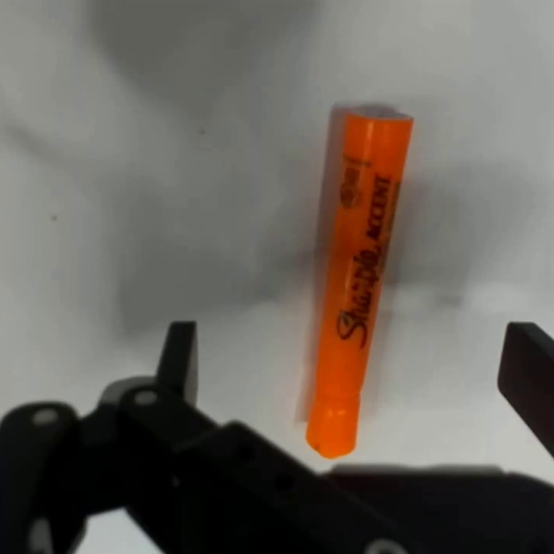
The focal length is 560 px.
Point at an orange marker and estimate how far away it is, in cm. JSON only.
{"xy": [378, 128], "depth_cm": 14.8}
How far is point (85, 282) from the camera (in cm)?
18.2
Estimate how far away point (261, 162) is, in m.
0.167
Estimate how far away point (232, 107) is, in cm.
16.0
